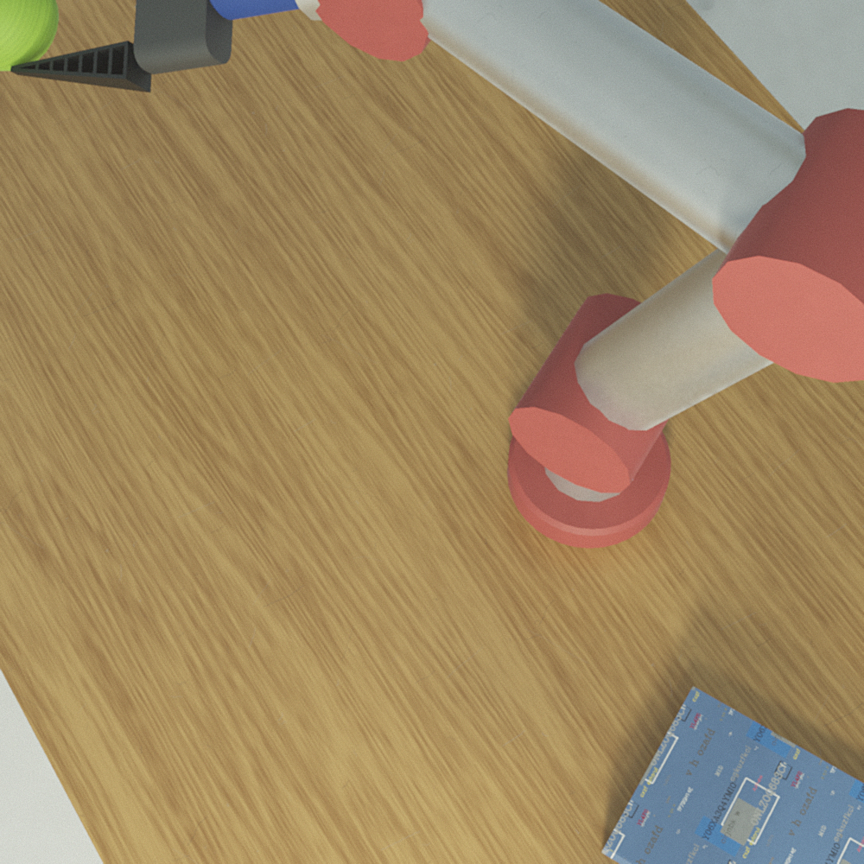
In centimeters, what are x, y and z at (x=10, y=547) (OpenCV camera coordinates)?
(-33.6, 9.2, 119.3)

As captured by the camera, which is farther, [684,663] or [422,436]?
[422,436]

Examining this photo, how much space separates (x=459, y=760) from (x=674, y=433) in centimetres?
32.5

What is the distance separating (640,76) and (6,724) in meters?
1.345

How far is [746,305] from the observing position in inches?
31.15

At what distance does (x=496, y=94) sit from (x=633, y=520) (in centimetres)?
44.9

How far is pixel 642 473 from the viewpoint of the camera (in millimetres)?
1179

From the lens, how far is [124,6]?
1428mm

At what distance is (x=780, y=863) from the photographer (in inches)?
41.78

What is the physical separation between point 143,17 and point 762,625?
25.34 inches

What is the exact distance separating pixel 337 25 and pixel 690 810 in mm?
602

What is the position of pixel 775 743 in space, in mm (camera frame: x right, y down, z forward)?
(253, 229, 1098)

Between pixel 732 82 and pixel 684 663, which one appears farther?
pixel 732 82

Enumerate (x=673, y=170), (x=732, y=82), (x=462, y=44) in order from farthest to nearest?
(x=732, y=82) > (x=462, y=44) > (x=673, y=170)

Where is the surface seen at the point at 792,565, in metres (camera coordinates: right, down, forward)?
(0.286, 0.106, 1.182)

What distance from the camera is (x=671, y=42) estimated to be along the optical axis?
1.405 meters

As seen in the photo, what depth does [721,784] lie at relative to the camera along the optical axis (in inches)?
42.74

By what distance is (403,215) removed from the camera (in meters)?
1.325

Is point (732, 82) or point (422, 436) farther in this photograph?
point (732, 82)

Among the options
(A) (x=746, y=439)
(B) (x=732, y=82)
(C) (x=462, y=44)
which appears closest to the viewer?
(C) (x=462, y=44)

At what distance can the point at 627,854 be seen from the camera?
106.5 cm

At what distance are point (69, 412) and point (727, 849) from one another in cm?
62.7

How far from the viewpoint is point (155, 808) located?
1.104 m
